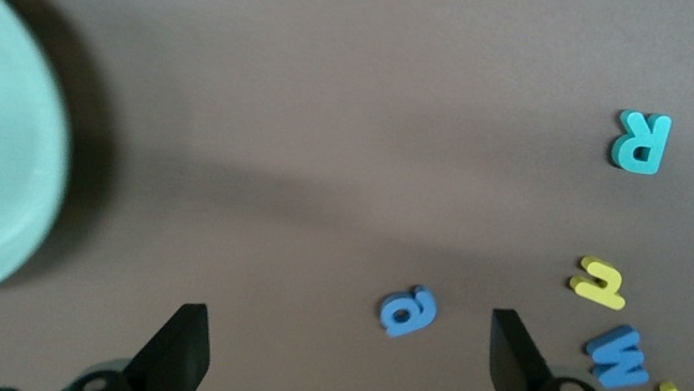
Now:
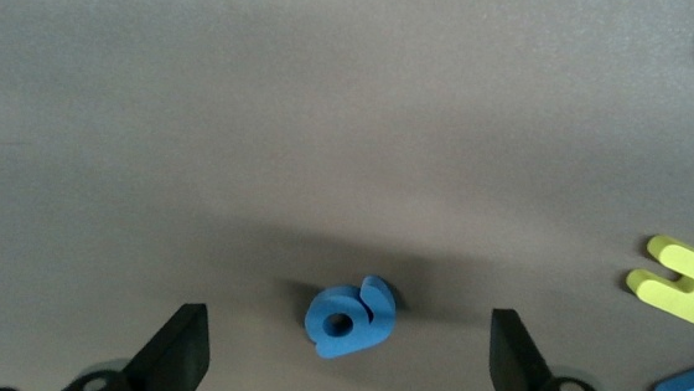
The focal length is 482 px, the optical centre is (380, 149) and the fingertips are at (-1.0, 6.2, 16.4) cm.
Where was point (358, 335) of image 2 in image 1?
[413, 321]
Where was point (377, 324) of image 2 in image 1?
[425, 314]
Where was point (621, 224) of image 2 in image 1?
[566, 250]
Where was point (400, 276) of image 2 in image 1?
[439, 283]
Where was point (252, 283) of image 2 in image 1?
[348, 292]
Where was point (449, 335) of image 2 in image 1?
[468, 320]
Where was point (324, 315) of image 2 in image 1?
[392, 310]
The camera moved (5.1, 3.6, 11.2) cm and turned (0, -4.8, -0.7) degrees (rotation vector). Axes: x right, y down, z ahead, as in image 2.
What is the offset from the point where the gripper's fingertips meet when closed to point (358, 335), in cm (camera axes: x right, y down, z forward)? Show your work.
Same point in image 1: (413, 321)
Lens distortion: small
With the camera's turn undone = (413, 321) rotated by (0, 4.8, 0.7) degrees = (452, 323)
Shift in x = 452 - 358 = 94 px
Pixels from centre = 452 - 380 = 72 px
Depth = (focal length * move right - pixels from centre * move ahead) / shift = (482 * 5.1 - 72 * 11.2) / 94 = (2458.2 - 806.4) / 94 = 1651.8 / 94 = 17.6 cm
Right of the camera = (x - centre x) * depth / focal length = (358 - 380) * 17.6 / 482 = -0.8 cm
Down from the camera = (y - centre y) * depth / focal length = (335 - 149) * 17.6 / 482 = 6.8 cm
Offset = (right, down, depth) - fingertips = (-0.8, 6.8, 17.6) - (-1.0, 6.2, 16.4) = (0.2, 0.6, 1.2) cm
Would closing now pinch that exact spot? maybe
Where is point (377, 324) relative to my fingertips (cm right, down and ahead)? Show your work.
Same point in image 1: (425, 314)
Lens distortion: small
With the camera's turn undone = (425, 314) rotated by (0, 4.8, 0.7) degrees = (464, 317)
Shift in x = 464 - 377 = 87 px
Pixels from centre = 464 - 380 = 84 px
Depth = (focal length * move right - pixels from centre * move ahead) / shift = (482 * 5.1 - 84 * 11.2) / 87 = (2458.2 - 940.8) / 87 = 1517.4 / 87 = 17.4 cm
Right of the camera = (x - centre x) * depth / focal length = (377 - 380) * 17.4 / 482 = -0.1 cm
Down from the camera = (y - centre y) * depth / focal length = (324 - 149) * 17.4 / 482 = 6.3 cm
Offset = (right, down, depth) - fingertips = (-0.1, 6.3, 17.4) - (-1.0, 6.2, 16.4) = (0.9, 0.1, 1.0) cm
Would closing now pinch that exact spot? maybe
